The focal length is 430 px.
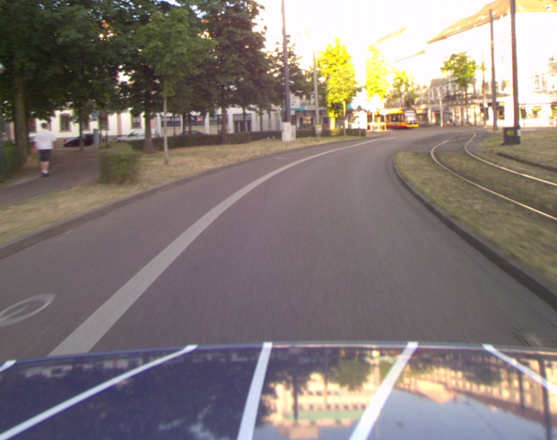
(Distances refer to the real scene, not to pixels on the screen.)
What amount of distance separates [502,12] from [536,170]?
64.4m

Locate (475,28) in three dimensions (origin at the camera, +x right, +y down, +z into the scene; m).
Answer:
(33.42, -31.94, 68.16)

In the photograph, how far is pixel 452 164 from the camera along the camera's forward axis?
1479 centimetres

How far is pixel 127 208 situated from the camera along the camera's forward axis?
8400mm

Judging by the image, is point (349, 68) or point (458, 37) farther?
point (458, 37)

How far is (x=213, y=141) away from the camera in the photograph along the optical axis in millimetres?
27820

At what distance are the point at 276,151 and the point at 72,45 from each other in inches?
456

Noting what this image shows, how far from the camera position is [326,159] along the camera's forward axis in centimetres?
1884

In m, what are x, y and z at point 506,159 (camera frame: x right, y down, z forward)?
(7.98, -2.14, 15.10)

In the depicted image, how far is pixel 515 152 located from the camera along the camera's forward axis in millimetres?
16442

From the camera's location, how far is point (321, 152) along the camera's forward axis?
23227 mm

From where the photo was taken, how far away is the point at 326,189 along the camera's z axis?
1061 centimetres

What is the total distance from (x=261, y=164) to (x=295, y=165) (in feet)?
5.86

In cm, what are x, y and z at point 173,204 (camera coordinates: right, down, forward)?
(-220, -34, 896)

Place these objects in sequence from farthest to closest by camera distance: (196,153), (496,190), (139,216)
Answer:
(196,153)
(496,190)
(139,216)

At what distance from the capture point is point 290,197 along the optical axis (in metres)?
9.63

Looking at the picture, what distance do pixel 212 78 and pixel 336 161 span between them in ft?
37.1

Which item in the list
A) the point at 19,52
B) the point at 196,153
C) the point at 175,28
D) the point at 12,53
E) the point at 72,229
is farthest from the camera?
the point at 196,153

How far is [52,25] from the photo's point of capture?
12927 mm

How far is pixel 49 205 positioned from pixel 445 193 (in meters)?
8.31

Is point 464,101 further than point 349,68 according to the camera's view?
Yes

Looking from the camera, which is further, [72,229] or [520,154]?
[520,154]

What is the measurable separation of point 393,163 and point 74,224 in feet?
39.2
